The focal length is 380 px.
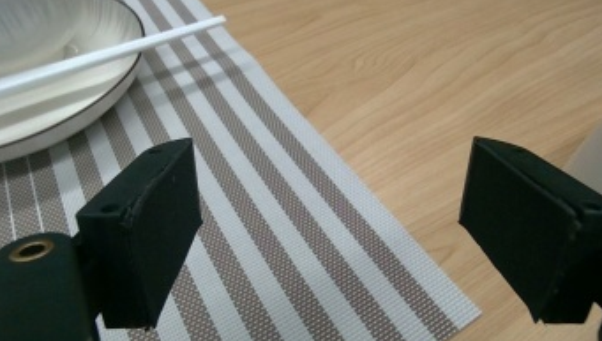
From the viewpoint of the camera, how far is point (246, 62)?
29.8 cm

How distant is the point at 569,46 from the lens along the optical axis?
1.036ft

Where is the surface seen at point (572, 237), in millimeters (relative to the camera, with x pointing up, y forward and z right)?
(-13, 70, 51)

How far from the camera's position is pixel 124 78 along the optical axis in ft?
0.79

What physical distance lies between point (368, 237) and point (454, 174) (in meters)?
0.07

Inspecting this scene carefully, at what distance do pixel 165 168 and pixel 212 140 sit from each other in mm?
158

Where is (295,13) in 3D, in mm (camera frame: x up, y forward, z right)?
(142, 349, -5)

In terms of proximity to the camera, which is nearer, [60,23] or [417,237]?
[417,237]

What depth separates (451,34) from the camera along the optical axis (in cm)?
32.6

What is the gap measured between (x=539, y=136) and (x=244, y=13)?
10.23 inches

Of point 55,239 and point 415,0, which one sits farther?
point 415,0

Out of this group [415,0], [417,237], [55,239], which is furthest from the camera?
[415,0]

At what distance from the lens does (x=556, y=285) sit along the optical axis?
0.07m

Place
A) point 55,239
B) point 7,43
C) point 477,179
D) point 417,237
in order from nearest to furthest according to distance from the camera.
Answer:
point 55,239, point 477,179, point 417,237, point 7,43

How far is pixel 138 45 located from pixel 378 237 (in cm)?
18.9

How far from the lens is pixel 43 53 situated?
24.8 cm

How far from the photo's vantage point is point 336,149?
238 millimetres

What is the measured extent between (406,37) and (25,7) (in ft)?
0.87

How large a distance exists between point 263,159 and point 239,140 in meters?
0.02

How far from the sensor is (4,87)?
21.6cm

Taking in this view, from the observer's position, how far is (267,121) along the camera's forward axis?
0.25 meters

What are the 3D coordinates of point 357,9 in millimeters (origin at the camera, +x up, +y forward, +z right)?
(147, 352, 52)
